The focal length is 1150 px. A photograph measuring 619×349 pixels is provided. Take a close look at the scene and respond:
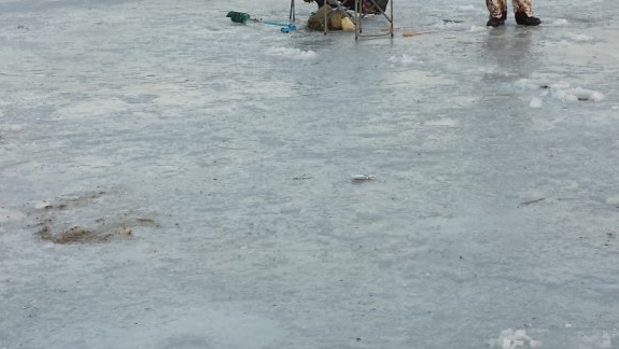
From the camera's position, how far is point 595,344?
405cm

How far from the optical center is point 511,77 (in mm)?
9230

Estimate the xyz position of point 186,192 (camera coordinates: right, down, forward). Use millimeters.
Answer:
(-653, 93, 6147)

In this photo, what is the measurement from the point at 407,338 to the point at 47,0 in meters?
12.5

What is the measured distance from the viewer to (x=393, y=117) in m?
7.80

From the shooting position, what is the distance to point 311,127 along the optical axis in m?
7.55

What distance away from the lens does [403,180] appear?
626 cm

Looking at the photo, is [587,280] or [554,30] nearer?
[587,280]

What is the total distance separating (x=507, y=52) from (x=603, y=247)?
5556 mm

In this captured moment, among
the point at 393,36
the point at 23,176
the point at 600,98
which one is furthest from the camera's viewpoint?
the point at 393,36

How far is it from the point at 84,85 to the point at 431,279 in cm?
526

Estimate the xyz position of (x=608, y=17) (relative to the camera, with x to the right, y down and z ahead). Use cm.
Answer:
(332, -174, 1264)

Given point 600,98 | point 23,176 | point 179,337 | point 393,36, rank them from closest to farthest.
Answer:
1. point 179,337
2. point 23,176
3. point 600,98
4. point 393,36

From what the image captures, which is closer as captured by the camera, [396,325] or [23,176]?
[396,325]

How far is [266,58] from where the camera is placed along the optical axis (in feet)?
34.0

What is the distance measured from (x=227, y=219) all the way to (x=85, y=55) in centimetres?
565

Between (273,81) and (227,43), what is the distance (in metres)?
2.17

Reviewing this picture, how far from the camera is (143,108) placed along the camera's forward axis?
27.4 feet

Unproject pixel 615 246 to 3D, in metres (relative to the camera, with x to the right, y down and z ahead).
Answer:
(1.35, 0.32, 5.09)

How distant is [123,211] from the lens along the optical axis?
5.82m

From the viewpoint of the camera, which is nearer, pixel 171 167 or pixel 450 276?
pixel 450 276

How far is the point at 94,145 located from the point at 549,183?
2.86 metres

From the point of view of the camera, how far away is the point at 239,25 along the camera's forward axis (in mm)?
12546
